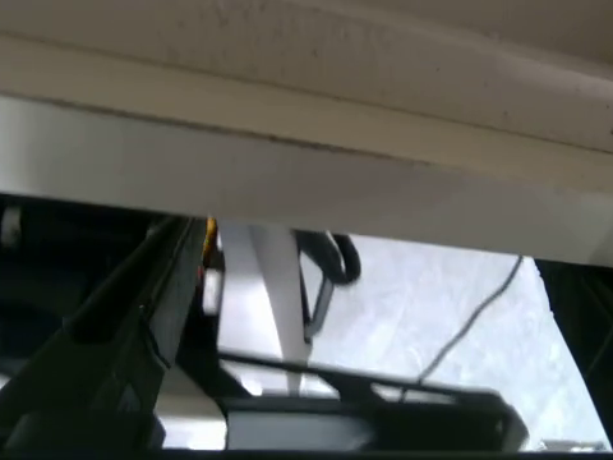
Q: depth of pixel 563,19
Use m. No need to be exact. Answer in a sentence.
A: From the viewpoint of this photo, pixel 563,19 is 0.22 m away.
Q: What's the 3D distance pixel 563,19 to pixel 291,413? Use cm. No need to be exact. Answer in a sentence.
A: The direct distance between pixel 563,19 and pixel 291,413 works out to 29 cm.
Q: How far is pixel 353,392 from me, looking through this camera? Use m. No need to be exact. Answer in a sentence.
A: Looking through the camera, pixel 353,392 is about 0.32 m away.
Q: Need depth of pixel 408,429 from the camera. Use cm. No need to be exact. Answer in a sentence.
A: Pixel 408,429 lies at roughly 30 cm from the camera.
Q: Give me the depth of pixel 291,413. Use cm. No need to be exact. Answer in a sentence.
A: From the viewpoint of this photo, pixel 291,413 is 29 cm away.
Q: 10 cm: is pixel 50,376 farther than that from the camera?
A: no
